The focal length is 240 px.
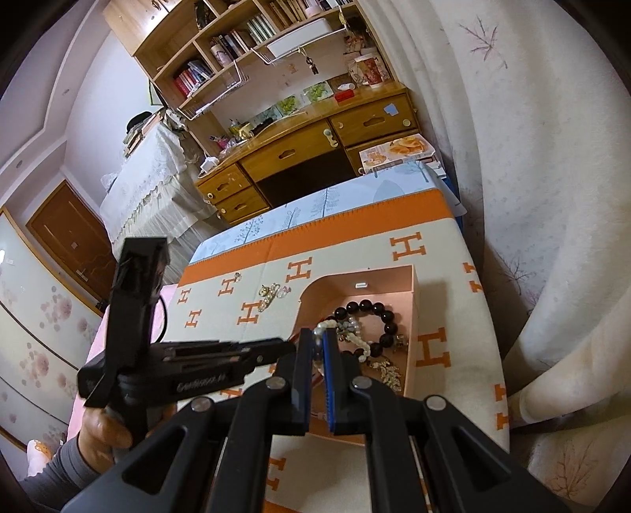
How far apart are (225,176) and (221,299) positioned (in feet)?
3.062

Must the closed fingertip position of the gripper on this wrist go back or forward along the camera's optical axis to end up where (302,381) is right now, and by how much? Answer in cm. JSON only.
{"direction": "back", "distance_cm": 4.8}

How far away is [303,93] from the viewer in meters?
1.184

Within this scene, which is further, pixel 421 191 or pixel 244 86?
pixel 244 86

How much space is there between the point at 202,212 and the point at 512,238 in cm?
151.5

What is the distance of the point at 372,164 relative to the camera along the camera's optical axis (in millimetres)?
711

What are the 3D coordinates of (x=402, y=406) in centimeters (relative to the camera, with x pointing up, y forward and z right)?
(-4.7, 7.2, 3.0)

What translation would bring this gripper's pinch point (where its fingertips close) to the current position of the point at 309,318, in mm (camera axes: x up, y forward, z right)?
(-19, 156, -10)

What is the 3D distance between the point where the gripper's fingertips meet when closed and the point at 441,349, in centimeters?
15.7

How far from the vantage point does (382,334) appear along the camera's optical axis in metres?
0.253

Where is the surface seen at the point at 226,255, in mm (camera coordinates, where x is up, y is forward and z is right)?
(39, 555, -217)

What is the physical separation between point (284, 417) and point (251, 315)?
327 millimetres

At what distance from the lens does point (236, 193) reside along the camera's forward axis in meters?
1.225

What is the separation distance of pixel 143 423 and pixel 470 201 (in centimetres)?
68.6

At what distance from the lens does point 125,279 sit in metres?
0.113

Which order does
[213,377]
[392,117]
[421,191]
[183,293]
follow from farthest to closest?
1. [392,117]
2. [183,293]
3. [421,191]
4. [213,377]

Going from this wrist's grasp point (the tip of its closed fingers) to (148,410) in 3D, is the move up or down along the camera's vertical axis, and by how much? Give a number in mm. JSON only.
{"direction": "down", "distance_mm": 52}

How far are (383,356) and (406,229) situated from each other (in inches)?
7.64

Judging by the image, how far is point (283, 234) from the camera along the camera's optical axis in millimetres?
486

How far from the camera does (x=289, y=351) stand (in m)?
0.206

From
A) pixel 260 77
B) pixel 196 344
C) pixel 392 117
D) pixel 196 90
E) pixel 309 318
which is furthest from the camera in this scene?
pixel 260 77

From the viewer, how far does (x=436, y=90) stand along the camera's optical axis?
0.428 meters

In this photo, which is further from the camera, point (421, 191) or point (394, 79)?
point (394, 79)

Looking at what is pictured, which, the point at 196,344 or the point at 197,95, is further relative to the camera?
the point at 197,95

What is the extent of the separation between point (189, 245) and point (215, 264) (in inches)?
43.43

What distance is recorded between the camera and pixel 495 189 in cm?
25.5

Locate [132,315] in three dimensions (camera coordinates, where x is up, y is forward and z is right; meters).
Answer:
(-0.026, 0.114, -0.112)
